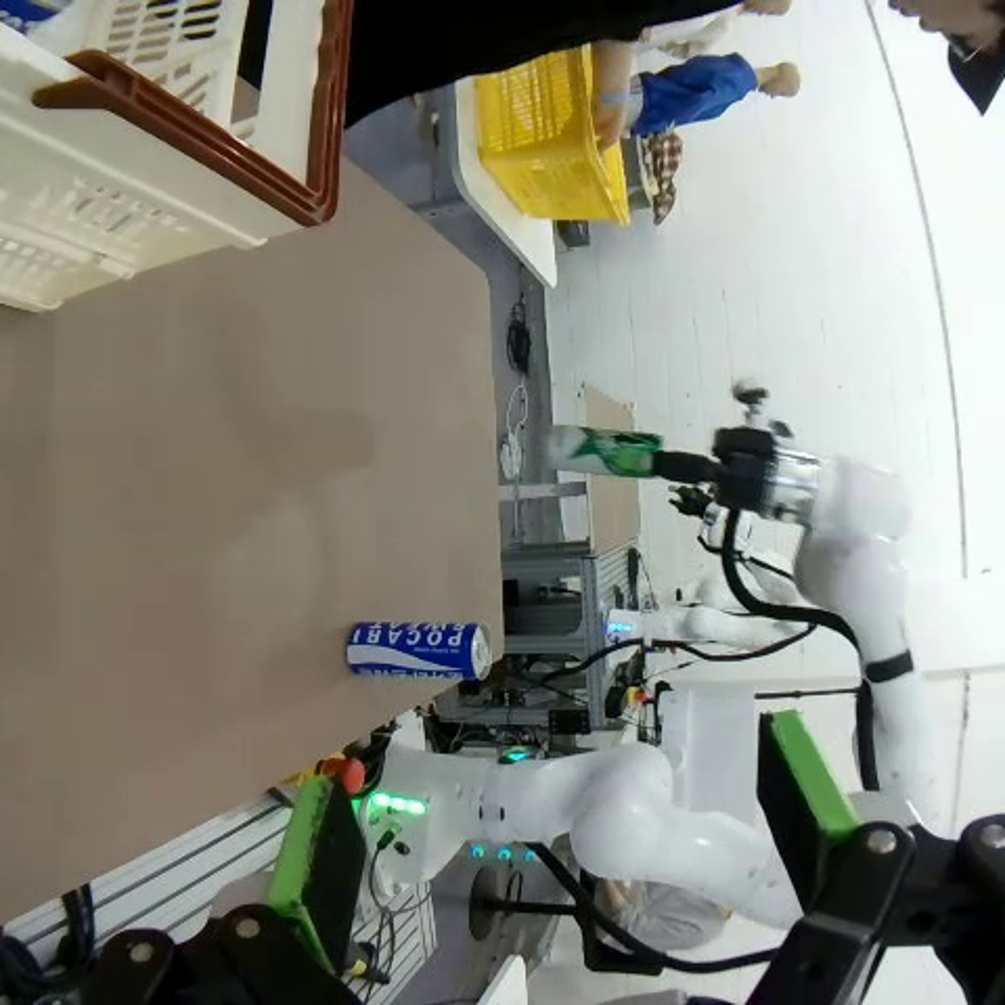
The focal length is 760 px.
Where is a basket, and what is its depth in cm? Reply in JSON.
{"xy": [541, 155], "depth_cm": 111.1}
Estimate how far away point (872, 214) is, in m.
3.982
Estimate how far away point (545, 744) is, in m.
2.867
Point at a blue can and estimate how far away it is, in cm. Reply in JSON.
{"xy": [449, 650], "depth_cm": 67.4}
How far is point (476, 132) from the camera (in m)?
1.149
